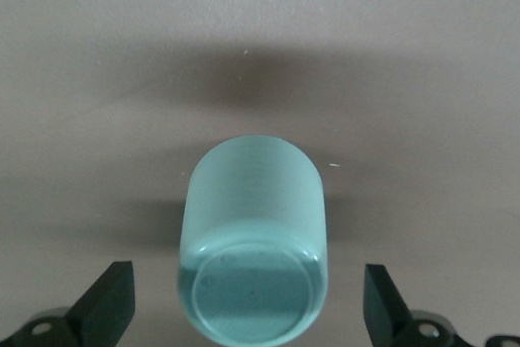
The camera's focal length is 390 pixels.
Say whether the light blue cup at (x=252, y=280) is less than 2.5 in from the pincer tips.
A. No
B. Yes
B
